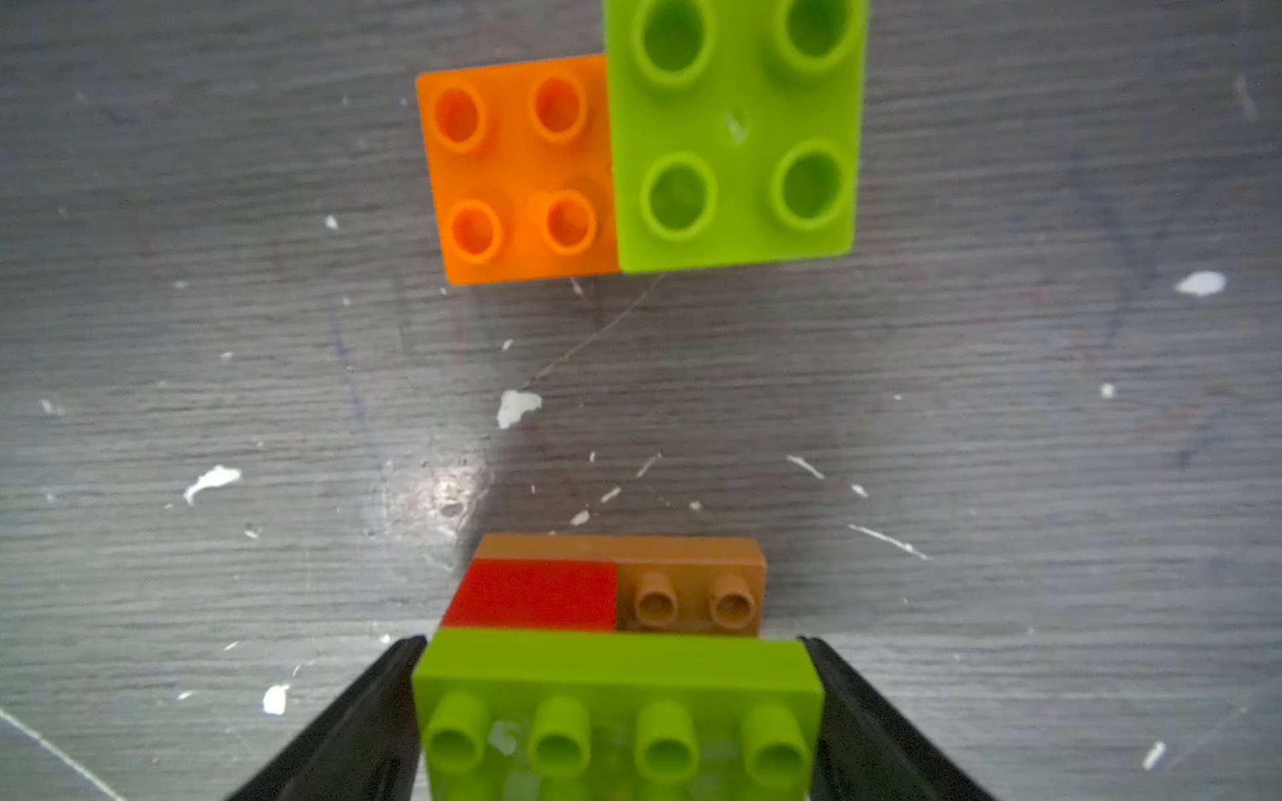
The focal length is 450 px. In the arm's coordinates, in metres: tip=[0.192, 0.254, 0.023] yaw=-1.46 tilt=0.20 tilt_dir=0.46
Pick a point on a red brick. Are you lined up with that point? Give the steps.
Red brick: at (534, 595)
Where the gripper would land: (625, 658)
Error right in the picture ~ -0.017 m
Error up in the picture ~ 0.018 m
Picture right, in the arm's axes = (cos(yaw), sin(yaw)) = (cos(-1.46), sin(-1.46)) = (0.111, -0.994)
Picture up, in the arm's axes = (-sin(yaw), cos(yaw)) = (0.994, 0.111)
Move = error right * picture right + error up * picture up = -0.017 * (0.111, -0.994) + 0.018 * (0.994, 0.111) = (0.016, 0.019) m
Goal = tip + move = (0.192, 0.254) + (0.016, 0.019) = (0.208, 0.273) m
Length of the move = sqrt(0.016**2 + 0.019**2) = 0.025 m
Lined up (within 0.02 m)? 0.025 >= 0.02, so no
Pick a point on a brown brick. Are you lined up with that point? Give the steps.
Brown brick: at (693, 589)
Where the gripper would land: (625, 658)
Error right in the picture ~ 0.015 m
Error up in the picture ~ 0.013 m
Picture right, in the arm's axes = (cos(yaw), sin(yaw)) = (cos(-1.46), sin(-1.46)) = (0.111, -0.994)
Picture up, in the arm's axes = (-sin(yaw), cos(yaw)) = (0.994, 0.111)
Move = error right * picture right + error up * picture up = 0.015 * (0.111, -0.994) + 0.013 * (0.994, 0.111) = (0.015, -0.013) m
Goal = tip + move = (0.192, 0.254) + (0.015, -0.013) = (0.207, 0.241) m
Length of the move = sqrt(0.015**2 + (-0.013)**2) = 0.01985 m
Lined up (within 0.02 m)? 0.01985 < 0.02, so yes
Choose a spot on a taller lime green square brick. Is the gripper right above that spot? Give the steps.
Taller lime green square brick: at (736, 132)
Where the gripper would land: (625, 658)
Error right in the picture ~ 0.014 m
Error up in the picture ~ 0.089 m
Picture right, in the arm's axes = (cos(yaw), sin(yaw)) = (cos(-1.46), sin(-1.46)) = (0.111, -0.994)
Picture up, in the arm's axes = (-sin(yaw), cos(yaw)) = (0.994, 0.111)
Move = error right * picture right + error up * picture up = 0.014 * (0.111, -0.994) + 0.089 * (0.994, 0.111) = (0.090, -0.004) m
Goal = tip + move = (0.192, 0.254) + (0.090, -0.004) = (0.282, 0.250) m
Length of the move = sqrt(0.090**2 + (-0.004)**2) = 0.090 m
Lined up (within 0.02 m)? 0.090 >= 0.02, so no
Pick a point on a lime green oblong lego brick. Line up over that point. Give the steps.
Lime green oblong lego brick: at (618, 722)
Where the gripper would land: (625, 658)
Error right in the picture ~ 0.001 m
Error up in the picture ~ 0.010 m, ignoring height (the point only appears below the landing spot because of the viewpoint)
Picture right, in the arm's axes = (cos(yaw), sin(yaw)) = (cos(-1.46), sin(-1.46)) = (0.111, -0.994)
Picture up, in the arm's axes = (-sin(yaw), cos(yaw)) = (0.994, 0.111)
Move = error right * picture right + error up * picture up = 0.001 * (0.111, -0.994) + 0.010 * (0.994, 0.111) = (0.010, 0.000) m
Goal = tip + move = (0.192, 0.254) + (0.010, 0.000) = (0.202, 0.254) m
Length of the move = sqrt(0.010**2 + 0.000**2) = 0.010 m
Lined up before the move (within 0.02 m)? 0.010 < 0.02, so yes
